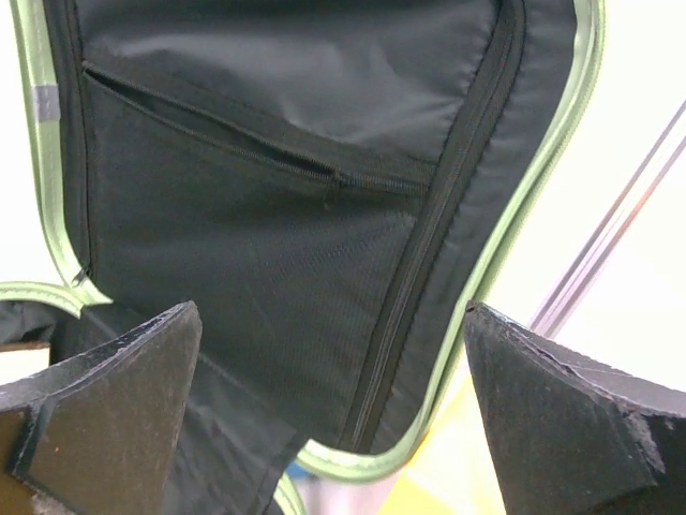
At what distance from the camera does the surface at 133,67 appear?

Depth: 34.0 cm.

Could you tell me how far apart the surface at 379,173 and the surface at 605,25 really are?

~12.6 cm

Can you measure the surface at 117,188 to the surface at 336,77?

About 23.8 cm, straight-line.

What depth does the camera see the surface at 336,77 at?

Maybe 26.8 cm.

